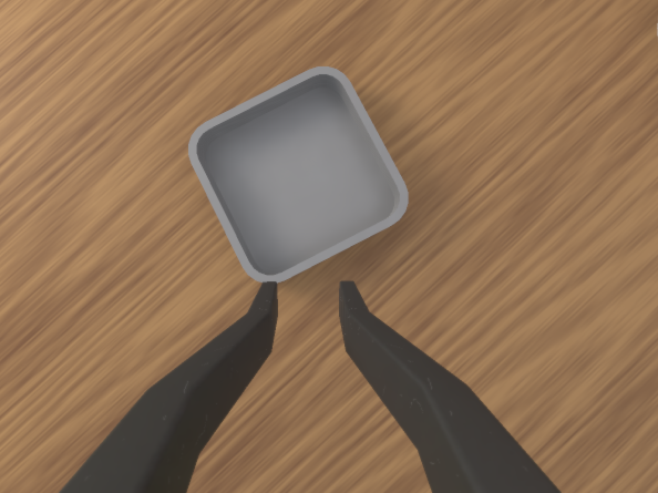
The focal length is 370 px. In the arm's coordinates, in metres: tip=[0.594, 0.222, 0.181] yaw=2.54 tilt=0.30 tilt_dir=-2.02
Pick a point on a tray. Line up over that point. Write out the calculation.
Tray: at (297, 174)
Going straight down, the gripper lands at: (315, 280)
Offset right in the image ~ -0.012 m
Offset up in the image ~ 0.076 m
Image right, in the arm's axes = (cos(yaw), sin(yaw)) = (cos(2.54), sin(2.54)) = (-0.824, 0.566)
Image up, in the arm's axes = (-sin(yaw), cos(yaw)) = (-0.566, -0.824)
Move = offset right * image right + offset up * image up = -0.012 * (-0.824, 0.566) + 0.076 * (-0.566, -0.824) = (-0.033, -0.069) m
Goal = tip + move = (0.594, 0.222) + (-0.033, -0.069) = (0.561, 0.153) m
Length of the move = sqrt((-0.033)**2 + (-0.069)**2) = 0.076 m
Lined up already (within 0.02 m)? 0.076 >= 0.02, so no
